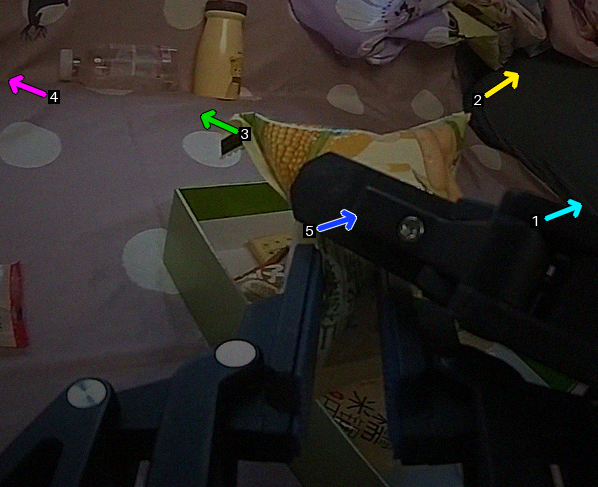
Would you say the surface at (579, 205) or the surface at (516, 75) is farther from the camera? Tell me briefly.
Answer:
The surface at (516, 75) lies farther out.
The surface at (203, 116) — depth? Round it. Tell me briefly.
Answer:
Approximately 58 centimeters.
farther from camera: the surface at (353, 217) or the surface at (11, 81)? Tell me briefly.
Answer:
I'd go with the surface at (11, 81).
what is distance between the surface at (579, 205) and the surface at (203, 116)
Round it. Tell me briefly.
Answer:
roughly 64 centimeters
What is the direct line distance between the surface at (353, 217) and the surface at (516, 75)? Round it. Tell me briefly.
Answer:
My estimate is 94 centimeters.
